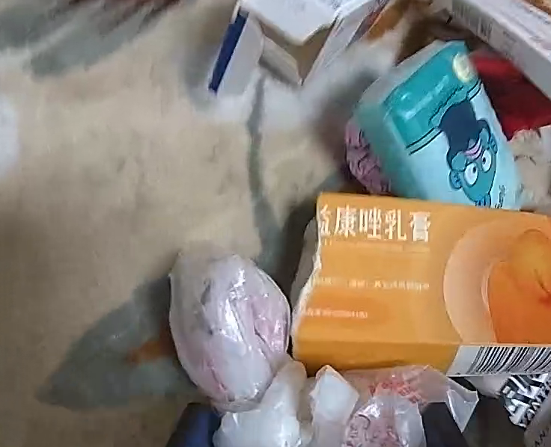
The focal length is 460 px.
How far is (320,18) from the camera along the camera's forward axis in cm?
13.8

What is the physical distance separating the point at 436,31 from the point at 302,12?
119 mm

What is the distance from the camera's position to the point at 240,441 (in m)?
0.098

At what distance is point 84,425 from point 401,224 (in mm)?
108

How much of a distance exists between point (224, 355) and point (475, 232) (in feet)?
0.262

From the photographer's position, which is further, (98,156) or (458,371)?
(98,156)

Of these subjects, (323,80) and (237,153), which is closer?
(237,153)

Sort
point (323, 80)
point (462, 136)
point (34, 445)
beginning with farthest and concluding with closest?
point (323, 80)
point (462, 136)
point (34, 445)

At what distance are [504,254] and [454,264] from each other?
0.055 ft

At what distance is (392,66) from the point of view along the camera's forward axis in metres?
0.198

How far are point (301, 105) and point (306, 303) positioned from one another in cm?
7.8

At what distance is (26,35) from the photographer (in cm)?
16.6

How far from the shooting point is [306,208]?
15.4 centimetres

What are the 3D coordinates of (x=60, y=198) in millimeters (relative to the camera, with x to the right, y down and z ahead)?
(-70, -10, 139)

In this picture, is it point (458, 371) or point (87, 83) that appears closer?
point (458, 371)

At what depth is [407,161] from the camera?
13.9cm

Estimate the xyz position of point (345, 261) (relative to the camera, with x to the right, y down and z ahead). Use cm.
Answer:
(1.9, 1.1, 12.7)

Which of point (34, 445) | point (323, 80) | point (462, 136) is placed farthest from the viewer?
point (323, 80)

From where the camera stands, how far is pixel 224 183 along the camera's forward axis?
14.9 centimetres

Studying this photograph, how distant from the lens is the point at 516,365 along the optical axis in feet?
0.384

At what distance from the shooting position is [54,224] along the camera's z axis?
13.5cm

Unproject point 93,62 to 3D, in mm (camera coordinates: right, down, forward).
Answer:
(-72, -65, 164)

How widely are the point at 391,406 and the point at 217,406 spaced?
4.2cm
